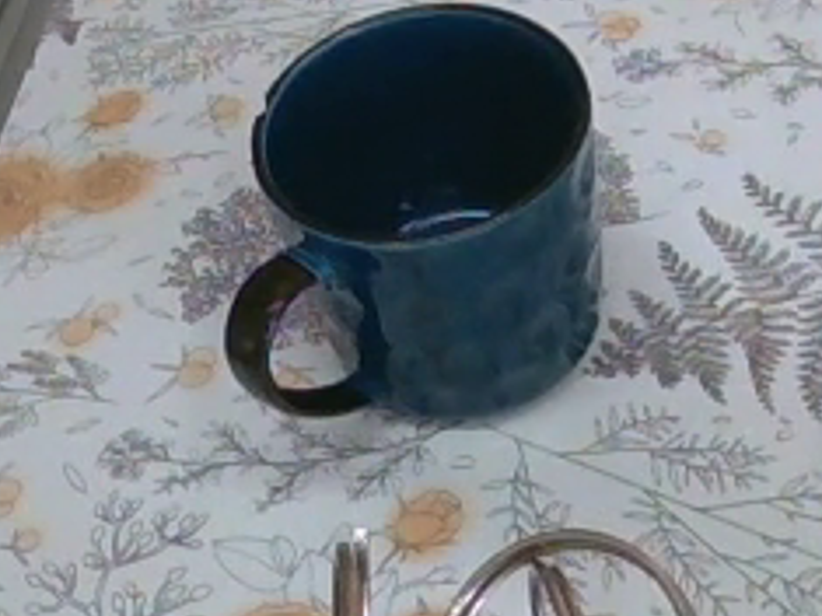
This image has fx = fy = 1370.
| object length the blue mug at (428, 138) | 11.4 cm |
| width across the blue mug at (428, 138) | 8.0 cm |
